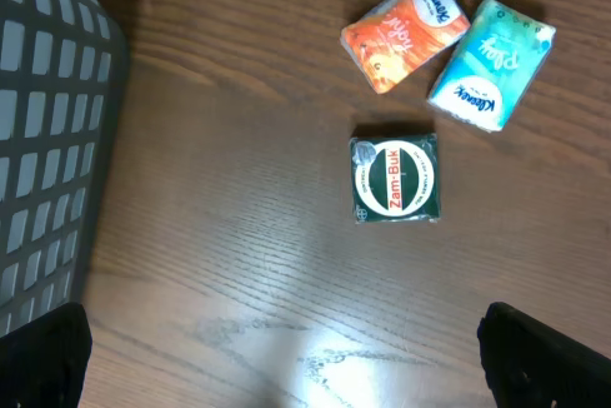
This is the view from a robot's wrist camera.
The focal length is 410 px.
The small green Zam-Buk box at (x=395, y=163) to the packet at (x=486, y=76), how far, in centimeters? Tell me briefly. Looks like 8.2 centimeters.
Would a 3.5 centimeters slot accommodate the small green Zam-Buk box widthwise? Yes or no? No.
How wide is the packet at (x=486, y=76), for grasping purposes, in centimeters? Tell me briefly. Probably around 5.1 centimeters.
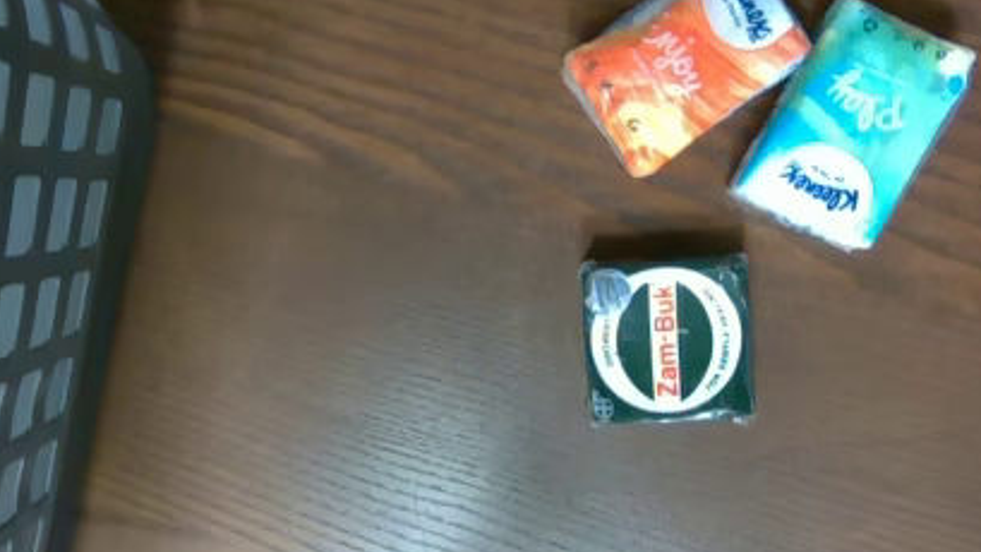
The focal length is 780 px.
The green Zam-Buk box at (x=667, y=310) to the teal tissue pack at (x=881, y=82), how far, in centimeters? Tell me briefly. Looks like 10.5 centimeters.
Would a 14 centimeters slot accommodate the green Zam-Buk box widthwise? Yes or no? Yes.
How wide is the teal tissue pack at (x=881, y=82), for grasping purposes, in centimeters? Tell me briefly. Probably around 5.2 centimeters.
